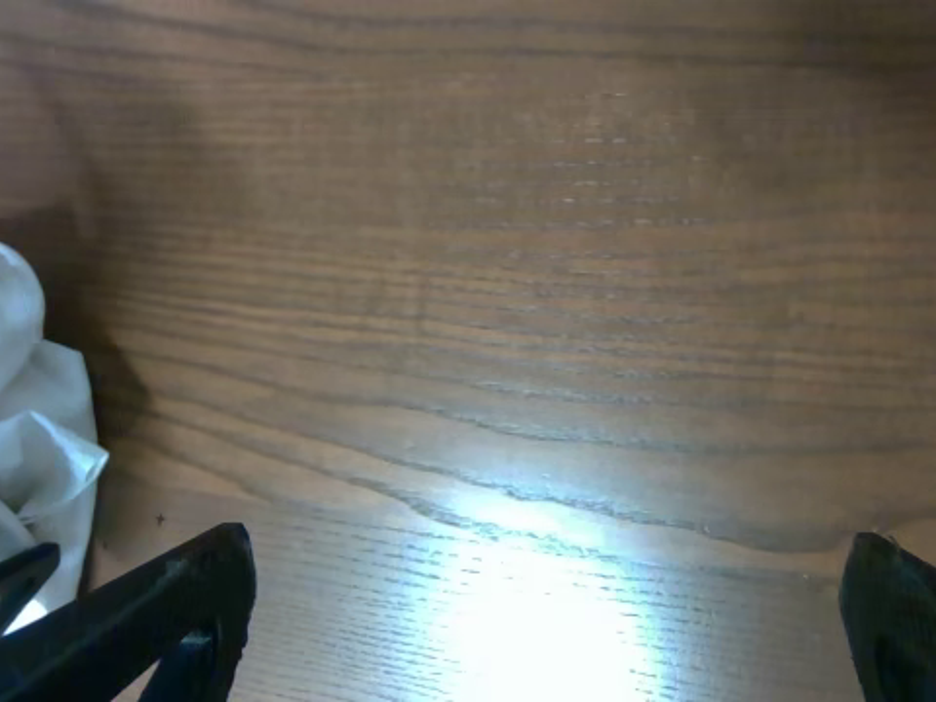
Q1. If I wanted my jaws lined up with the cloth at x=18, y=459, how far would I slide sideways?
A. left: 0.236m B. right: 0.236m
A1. A

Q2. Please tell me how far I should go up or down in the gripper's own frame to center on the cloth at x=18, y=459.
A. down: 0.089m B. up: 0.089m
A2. A

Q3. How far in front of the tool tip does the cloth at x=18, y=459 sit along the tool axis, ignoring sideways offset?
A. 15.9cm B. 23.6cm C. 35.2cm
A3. A

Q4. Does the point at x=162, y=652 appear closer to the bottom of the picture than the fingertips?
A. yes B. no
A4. A

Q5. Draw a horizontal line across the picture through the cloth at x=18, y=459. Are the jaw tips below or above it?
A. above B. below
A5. B

